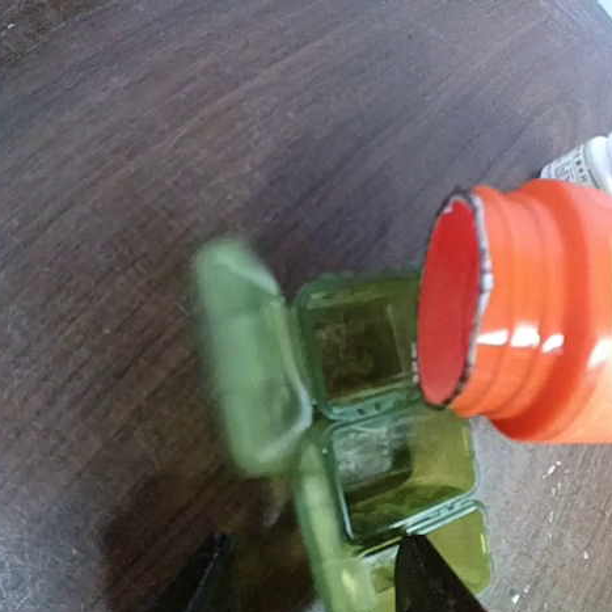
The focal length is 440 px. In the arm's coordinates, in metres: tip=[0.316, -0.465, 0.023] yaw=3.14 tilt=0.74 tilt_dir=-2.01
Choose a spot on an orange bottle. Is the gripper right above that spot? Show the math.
Orange bottle: pixel (570, 300)
Spot straight below the gripper: (317, 556)
Offset right in the image ≈ 0.020 m
Offset up in the image ≈ 0.048 m
Image right, in the arm's axes = (cos(yaw), sin(yaw)) = (cos(3.14), sin(3.14)) = (-1.000, 0.002)
Image up, in the arm's axes = (-sin(yaw), cos(yaw)) = (-0.002, -1.000)
Move = offset right × image right + offset up × image up = 0.020 × (-1.000, 0.002) + 0.048 × (-0.002, -1.000) = (-0.020, -0.048) m
Goal = tip + move = (0.316, -0.465) + (-0.020, -0.048) = (0.296, -0.513) m
Length of the move = √((-0.020)² + (-0.048)²) = 0.052 m
Lined up (within 0.02 m)? 0.052 ≥ 0.02, so no
